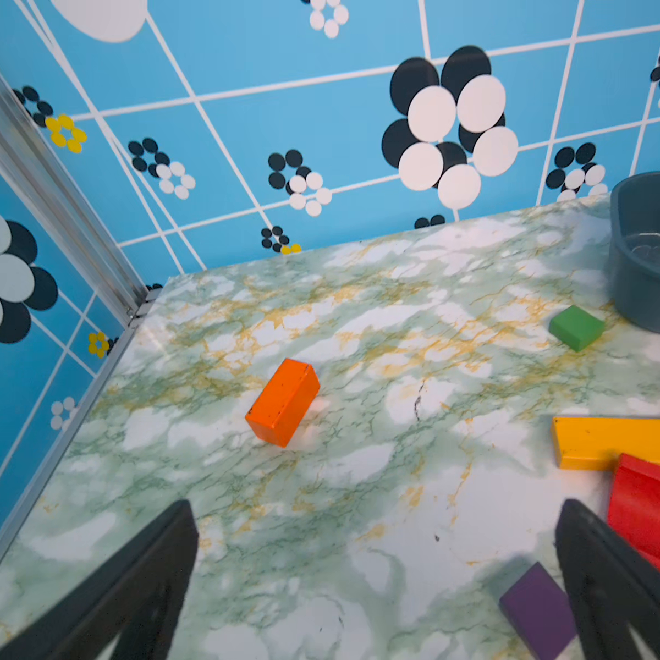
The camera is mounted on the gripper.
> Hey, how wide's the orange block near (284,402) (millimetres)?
Roughly 39 millimetres.
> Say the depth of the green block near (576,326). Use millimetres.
I'd estimate 313 millimetres.
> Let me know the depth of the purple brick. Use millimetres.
About 191 millimetres.
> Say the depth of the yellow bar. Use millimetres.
The depth is 239 millimetres.
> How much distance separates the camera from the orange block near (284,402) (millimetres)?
Around 290 millimetres.
